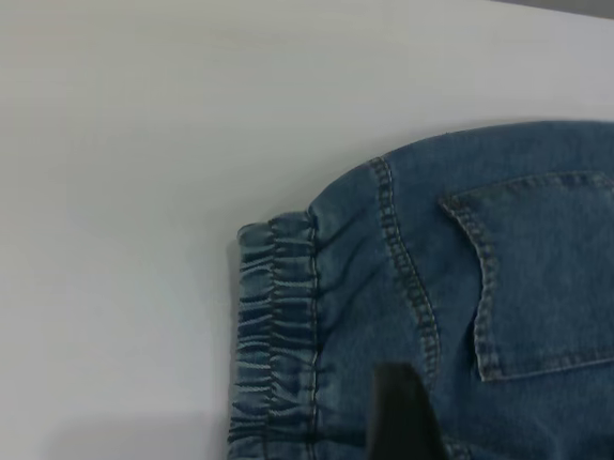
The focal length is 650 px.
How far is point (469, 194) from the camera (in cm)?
38.3
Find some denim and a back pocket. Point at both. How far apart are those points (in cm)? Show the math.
Denim: at (454, 259), depth ≈ 36.6 cm
Back pocket: at (539, 230), depth ≈ 38.8 cm
Gap in the image plane ≈ 5.8 cm
Depth gap = 38.8 - 36.6 = 2.2 cm
Distance = √(gap in the image plane² + depth gap²) = √(5.8² + 2.2²) = 6.2 cm
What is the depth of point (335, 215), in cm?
35.2
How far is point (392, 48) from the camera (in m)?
0.426
